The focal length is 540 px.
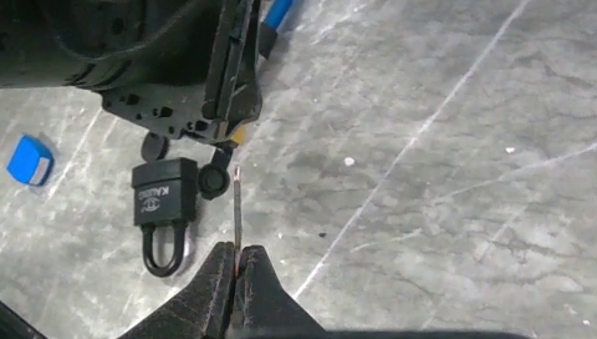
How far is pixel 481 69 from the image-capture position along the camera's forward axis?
1.069 feet

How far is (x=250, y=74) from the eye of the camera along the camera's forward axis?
11.92 inches

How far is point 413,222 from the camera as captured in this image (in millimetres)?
324

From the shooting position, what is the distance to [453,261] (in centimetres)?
30.6

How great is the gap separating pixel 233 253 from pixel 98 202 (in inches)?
15.40

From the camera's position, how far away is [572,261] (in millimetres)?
276

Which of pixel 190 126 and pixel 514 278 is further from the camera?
pixel 514 278

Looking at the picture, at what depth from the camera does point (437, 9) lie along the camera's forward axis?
35.1cm

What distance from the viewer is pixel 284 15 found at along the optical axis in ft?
1.334

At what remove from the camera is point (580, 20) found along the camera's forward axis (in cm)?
30.4

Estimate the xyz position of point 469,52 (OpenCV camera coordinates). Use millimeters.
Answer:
(102, -70, 333)

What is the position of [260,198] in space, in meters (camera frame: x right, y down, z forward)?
(-0.028, 0.021, 0.387)

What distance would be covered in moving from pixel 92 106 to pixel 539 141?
1.329ft

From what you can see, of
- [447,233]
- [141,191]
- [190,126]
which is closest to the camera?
[190,126]

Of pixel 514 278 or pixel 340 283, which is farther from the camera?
pixel 340 283

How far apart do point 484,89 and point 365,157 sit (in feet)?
0.267

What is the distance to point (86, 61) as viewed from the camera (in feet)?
0.589

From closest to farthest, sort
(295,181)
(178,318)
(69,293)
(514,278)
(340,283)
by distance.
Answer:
(178,318)
(514,278)
(340,283)
(295,181)
(69,293)

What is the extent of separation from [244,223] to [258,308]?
0.299 metres

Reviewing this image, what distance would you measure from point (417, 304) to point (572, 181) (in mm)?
105

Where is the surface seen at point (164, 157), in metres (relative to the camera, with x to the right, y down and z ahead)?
(-0.113, -0.010, 0.450)

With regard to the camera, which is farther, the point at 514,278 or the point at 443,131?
the point at 443,131
